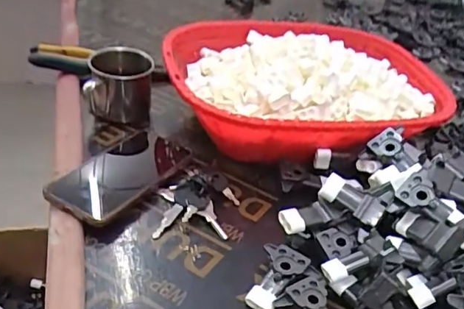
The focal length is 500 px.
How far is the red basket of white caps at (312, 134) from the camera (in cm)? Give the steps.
Endpoints: (176, 90), (452, 92)
True span ≈ 37.2 cm
Span in pixels = √((452 − 176)² + (92 − 90)²) = 276 px
Distance = focal length × true span / span in pixels = 500 × 37.2 / 276 = 67.4 cm
